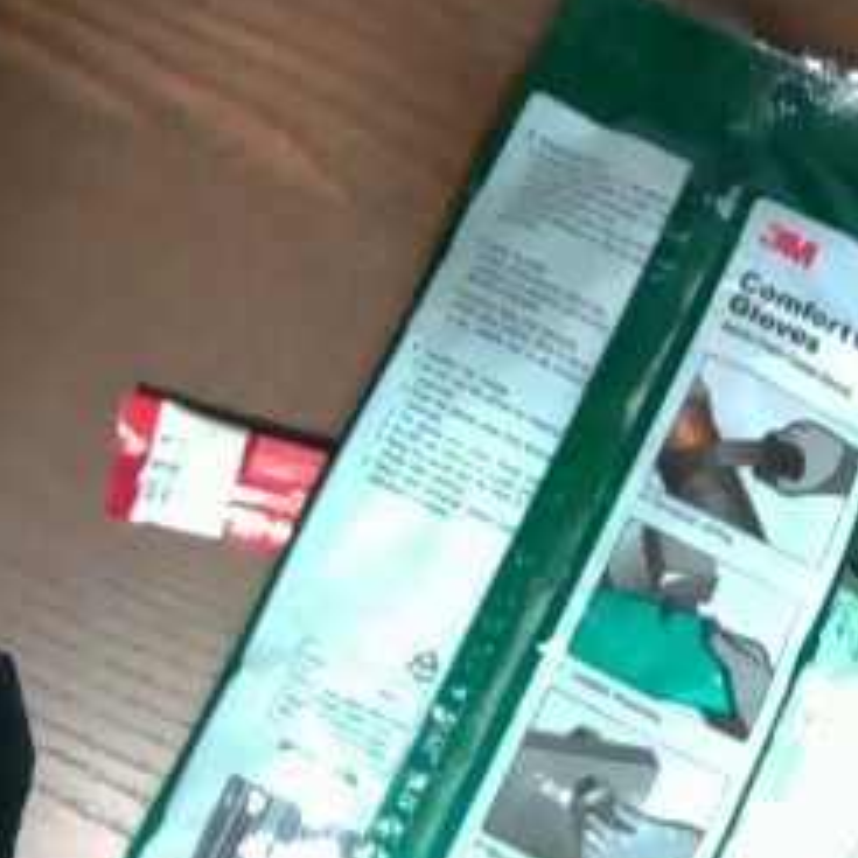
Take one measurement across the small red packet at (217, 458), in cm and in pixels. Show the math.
Physical size ≈ 3.2 cm
Edges: (199, 532), (228, 417)
Size in pixels = sqrt((228 - 199)^2 + (532 - 417)^2) = 119 px
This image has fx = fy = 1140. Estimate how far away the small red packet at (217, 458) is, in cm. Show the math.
Depth = focal length * physical size / size in pixels = 1140 * 3.2 / 119 = 30.7 cm
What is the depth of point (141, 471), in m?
0.307
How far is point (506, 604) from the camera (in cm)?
28.9
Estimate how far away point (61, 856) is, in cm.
29.5
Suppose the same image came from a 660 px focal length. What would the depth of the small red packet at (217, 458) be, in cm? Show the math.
Depth = focal length * physical size / size in pixels = 660 * 3.2 / 119 = 17.7 cm
